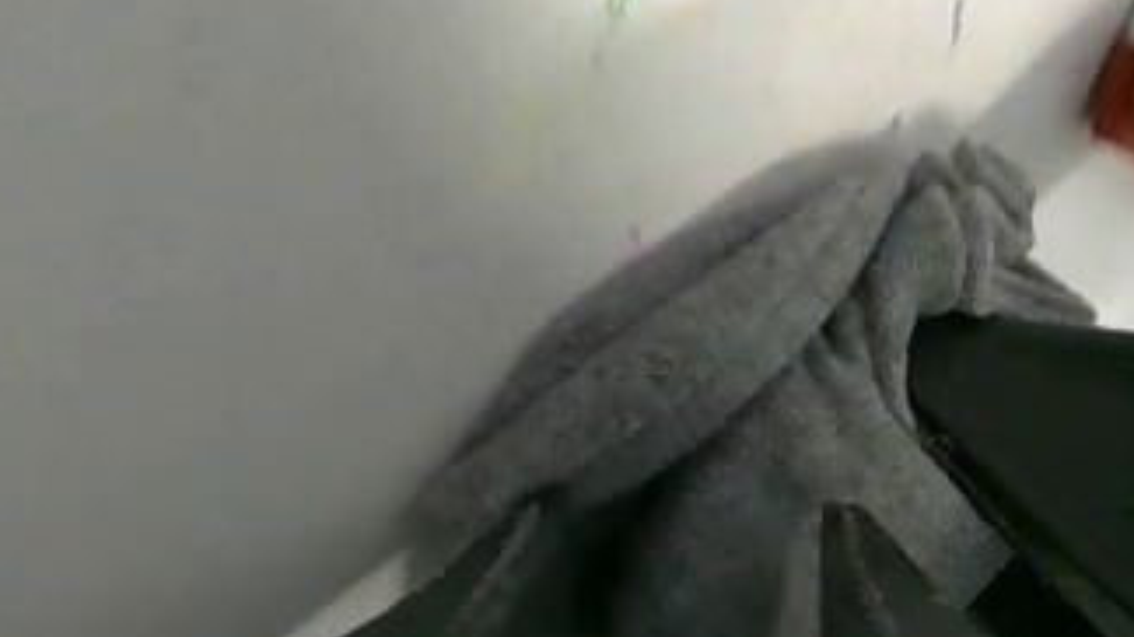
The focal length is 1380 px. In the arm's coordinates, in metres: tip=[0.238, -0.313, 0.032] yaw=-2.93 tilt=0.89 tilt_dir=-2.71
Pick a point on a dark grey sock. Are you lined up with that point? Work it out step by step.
Dark grey sock: pixel (719, 397)
Where the gripper would land, going straight down: (627, 482)
Offset right in the picture ≈ 0.013 m
Offset up in the picture ≈ 0.005 m
Picture right, in the arm's axes = (cos(yaw), sin(yaw)) = (cos(-2.93), sin(-2.93)) = (-0.978, -0.210)
Picture up, in the arm's axes = (-sin(yaw), cos(yaw)) = (0.210, -0.978)
Move = offset right × picture right + offset up × picture up = 0.013 × (-0.978, -0.210) + 0.005 × (0.210, -0.978) = (-0.012, -0.008) m
New position = tip + move = (0.238, -0.313) + (-0.012, -0.008) = (0.226, -0.321) m
Distance to move = √((-0.012)² + (-0.008)²) = 0.014 m
Lined up (within 0.02 m)? 0.014 < 0.02, so yes
